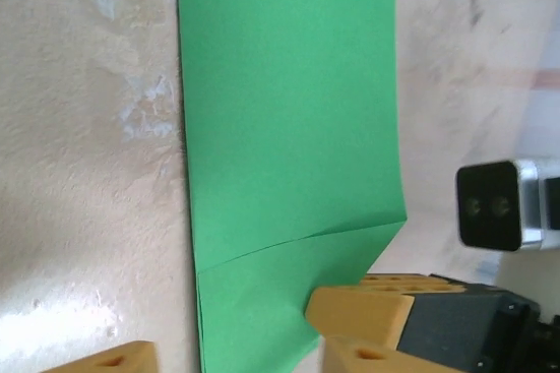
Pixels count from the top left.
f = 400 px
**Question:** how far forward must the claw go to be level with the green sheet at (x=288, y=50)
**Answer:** 9.4 centimeters.

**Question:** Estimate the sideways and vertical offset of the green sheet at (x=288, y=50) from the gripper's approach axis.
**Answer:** Right 2.0 centimeters, up 6.0 centimeters.

